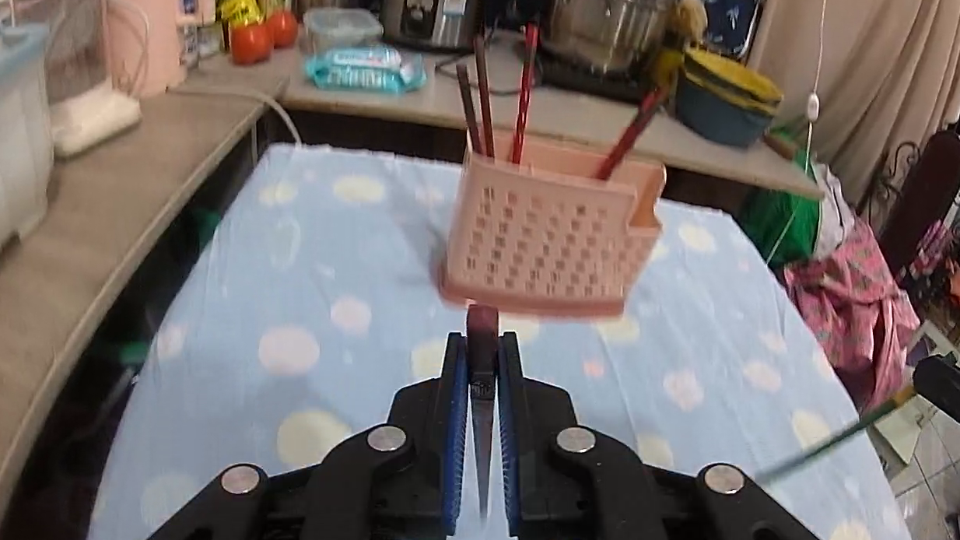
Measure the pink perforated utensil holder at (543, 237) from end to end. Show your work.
Actual size: about 15.8 cm
Edges: (537, 315), (573, 146)
Apparent size = sqrt((573 - 537)^2 + (315 - 146)^2) = 173 px
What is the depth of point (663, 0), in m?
0.847
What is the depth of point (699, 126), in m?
0.895
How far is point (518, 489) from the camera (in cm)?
6.7
